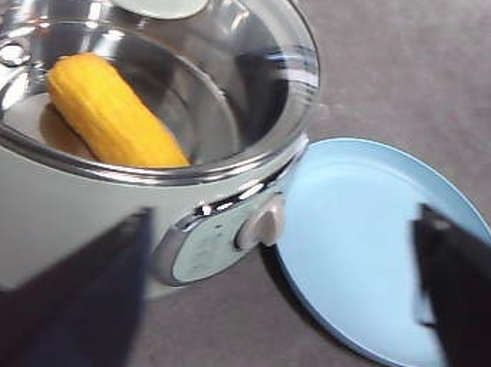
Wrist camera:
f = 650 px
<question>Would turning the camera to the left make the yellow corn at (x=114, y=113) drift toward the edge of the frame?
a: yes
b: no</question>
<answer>b</answer>
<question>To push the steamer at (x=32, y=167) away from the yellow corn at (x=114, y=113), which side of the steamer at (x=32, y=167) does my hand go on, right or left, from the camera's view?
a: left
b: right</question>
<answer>b</answer>
